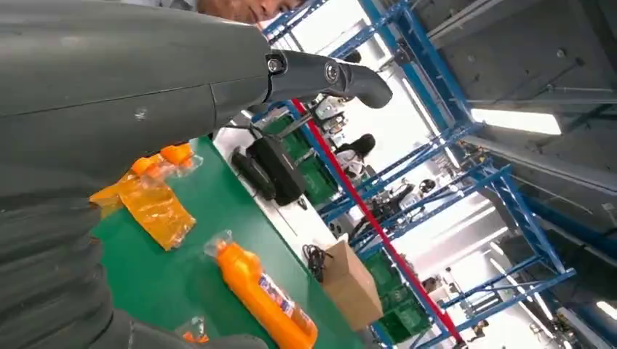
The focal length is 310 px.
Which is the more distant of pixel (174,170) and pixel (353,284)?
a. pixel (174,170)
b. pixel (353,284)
b
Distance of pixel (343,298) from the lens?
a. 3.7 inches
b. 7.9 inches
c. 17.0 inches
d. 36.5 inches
d
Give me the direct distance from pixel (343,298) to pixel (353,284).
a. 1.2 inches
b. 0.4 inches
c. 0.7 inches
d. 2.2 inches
d
